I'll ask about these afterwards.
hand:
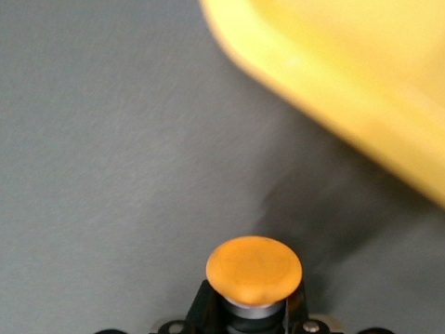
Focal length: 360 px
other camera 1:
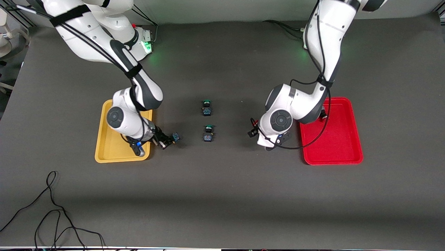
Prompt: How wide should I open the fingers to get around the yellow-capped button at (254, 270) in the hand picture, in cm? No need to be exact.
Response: 4 centimeters

